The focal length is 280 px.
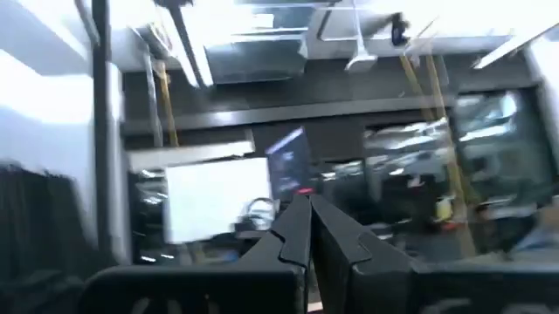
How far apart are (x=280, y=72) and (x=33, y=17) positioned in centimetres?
235.3

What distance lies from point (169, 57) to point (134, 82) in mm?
630

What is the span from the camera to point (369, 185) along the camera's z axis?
370.4cm

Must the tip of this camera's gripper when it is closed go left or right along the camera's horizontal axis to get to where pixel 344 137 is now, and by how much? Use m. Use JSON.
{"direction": "right", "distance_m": 0.786}

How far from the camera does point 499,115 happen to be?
406.2 cm

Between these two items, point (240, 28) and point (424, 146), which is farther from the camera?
point (424, 146)

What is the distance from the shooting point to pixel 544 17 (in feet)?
11.23

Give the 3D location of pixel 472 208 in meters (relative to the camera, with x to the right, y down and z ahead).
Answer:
(2.520, 0.689, 3.782)

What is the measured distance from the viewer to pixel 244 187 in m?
1.44

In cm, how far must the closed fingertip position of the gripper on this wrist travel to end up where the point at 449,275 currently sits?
7.5

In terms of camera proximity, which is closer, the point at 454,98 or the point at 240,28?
the point at 240,28

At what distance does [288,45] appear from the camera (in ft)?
10.43

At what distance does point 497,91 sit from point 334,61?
8.020 ft

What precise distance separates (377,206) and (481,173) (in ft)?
5.33

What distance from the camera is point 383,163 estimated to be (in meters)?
3.79

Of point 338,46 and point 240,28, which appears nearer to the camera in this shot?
point 240,28

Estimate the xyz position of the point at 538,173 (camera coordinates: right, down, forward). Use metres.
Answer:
(3.570, 0.230, 3.963)

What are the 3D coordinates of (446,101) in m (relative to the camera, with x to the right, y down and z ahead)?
(2.316, -0.796, 4.049)

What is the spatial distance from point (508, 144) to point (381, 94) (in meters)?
1.97

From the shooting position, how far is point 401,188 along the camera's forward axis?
12.220ft

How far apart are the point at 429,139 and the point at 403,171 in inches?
24.87

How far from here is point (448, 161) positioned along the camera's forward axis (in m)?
3.87

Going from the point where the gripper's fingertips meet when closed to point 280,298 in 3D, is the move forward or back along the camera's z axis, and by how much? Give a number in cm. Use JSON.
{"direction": "back", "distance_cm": 7.4}

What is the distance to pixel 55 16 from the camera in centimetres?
216.9

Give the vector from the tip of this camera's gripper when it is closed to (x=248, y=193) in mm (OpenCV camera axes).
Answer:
(-198, 165, 1327)
